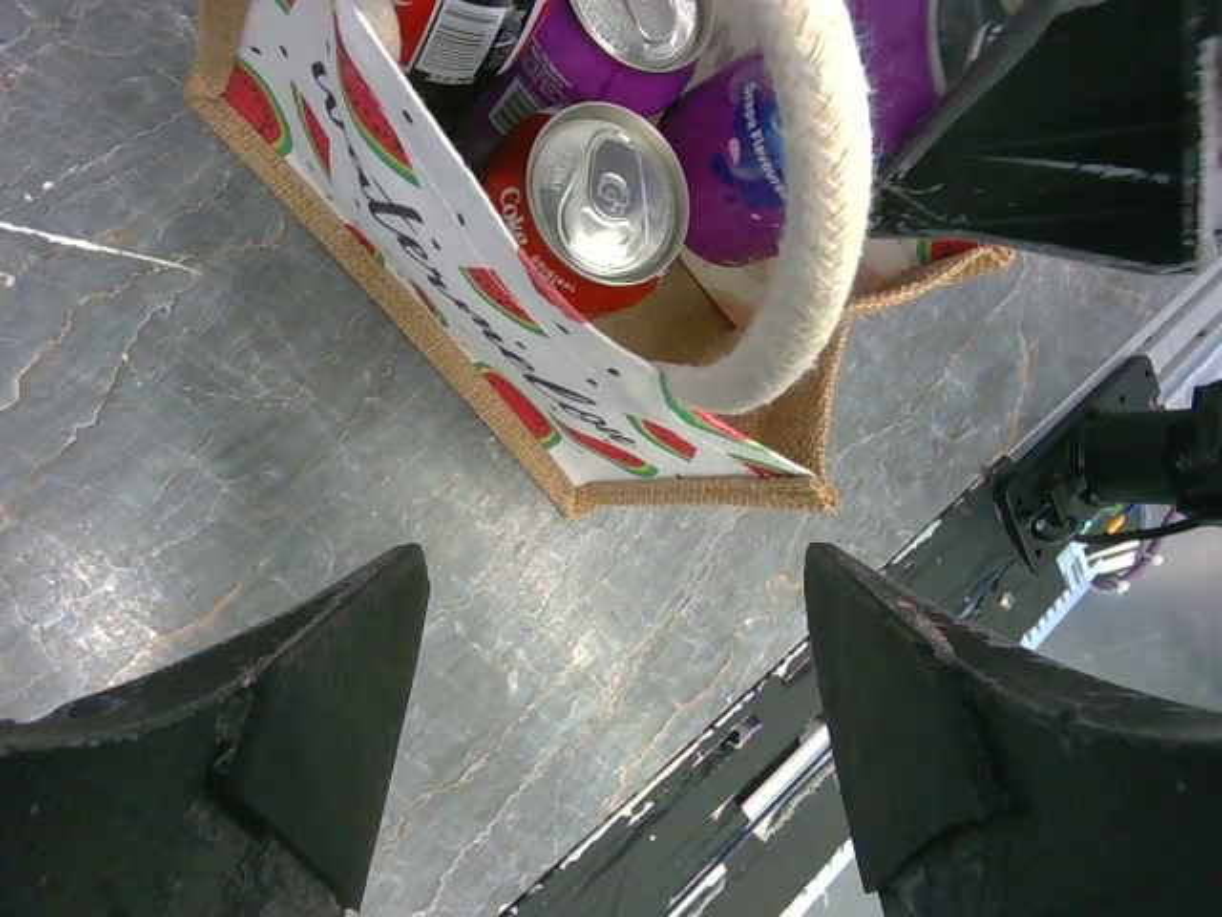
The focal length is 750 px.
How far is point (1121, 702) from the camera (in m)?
0.07
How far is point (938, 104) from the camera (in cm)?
16.7
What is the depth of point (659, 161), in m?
0.23
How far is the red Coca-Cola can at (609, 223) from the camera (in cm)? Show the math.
Physical size ~ 5.7 cm
Endpoints: (546, 113), (648, 290)
Size in pixels = sqrt((648 - 546)**2 + (290 - 113)**2) = 204 px
Distance = focal length * physical size / size in pixels = 750 * 5.7 / 204 = 21.0 cm
